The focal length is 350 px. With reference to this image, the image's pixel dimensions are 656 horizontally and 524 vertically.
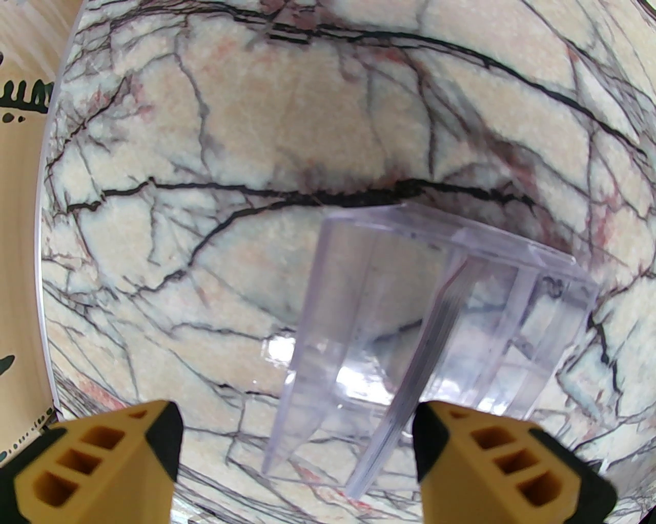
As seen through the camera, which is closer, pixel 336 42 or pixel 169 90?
pixel 336 42

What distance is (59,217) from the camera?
0.613 ft

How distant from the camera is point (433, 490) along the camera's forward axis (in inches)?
2.70

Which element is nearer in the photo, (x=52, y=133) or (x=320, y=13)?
(x=320, y=13)

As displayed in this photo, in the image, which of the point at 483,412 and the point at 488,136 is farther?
the point at 488,136

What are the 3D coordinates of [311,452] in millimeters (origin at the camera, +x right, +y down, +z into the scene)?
(8, 121, 178)

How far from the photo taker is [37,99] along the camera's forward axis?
20.9 cm

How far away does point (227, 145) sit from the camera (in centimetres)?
14.9

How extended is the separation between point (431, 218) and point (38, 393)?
1.498 ft

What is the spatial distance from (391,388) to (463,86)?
0.144 metres

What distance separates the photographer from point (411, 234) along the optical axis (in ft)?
0.440

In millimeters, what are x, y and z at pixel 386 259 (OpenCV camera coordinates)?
(37, 4, 142)

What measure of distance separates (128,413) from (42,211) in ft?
0.633

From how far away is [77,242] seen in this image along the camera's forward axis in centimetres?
18.6

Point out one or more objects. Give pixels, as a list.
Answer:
- clear plastic box (359, 307)

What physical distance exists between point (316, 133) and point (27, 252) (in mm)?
307

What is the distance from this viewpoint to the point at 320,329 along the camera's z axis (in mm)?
157

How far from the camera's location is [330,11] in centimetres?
12.3
